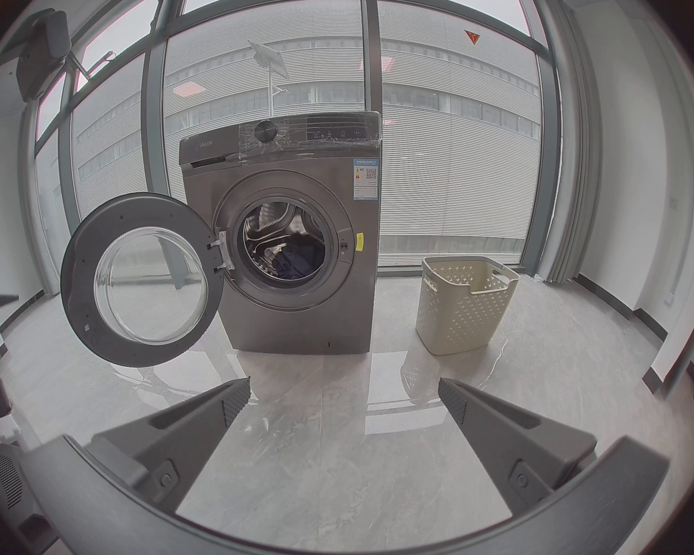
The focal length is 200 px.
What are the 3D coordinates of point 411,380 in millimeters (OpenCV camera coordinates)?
(242, 381, 686)

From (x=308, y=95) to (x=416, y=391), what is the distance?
1577 millimetres

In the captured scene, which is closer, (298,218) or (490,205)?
(298,218)

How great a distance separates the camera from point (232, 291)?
649 millimetres

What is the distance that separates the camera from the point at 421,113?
978mm

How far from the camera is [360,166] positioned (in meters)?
0.498

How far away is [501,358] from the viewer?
2.409 feet

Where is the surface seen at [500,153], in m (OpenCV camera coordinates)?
(1.101, -0.881, 1.102)

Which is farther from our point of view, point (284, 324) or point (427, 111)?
point (427, 111)

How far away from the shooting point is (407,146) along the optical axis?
1076 mm

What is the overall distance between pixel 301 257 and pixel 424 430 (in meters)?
0.689

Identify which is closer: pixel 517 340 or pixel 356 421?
pixel 356 421

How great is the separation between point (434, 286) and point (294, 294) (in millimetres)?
497

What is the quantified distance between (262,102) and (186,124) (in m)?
0.555

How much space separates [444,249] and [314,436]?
1430 mm

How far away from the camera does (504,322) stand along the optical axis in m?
0.954

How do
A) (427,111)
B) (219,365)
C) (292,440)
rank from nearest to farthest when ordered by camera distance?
1. (292,440)
2. (219,365)
3. (427,111)

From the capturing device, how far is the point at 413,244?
1.405 metres

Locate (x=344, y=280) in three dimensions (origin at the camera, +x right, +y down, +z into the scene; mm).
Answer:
(-7, 9, 644)

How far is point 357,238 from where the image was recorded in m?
0.581

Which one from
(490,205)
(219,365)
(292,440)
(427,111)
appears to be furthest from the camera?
(490,205)

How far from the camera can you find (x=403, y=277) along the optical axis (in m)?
1.454

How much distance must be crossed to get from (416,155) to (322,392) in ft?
4.404
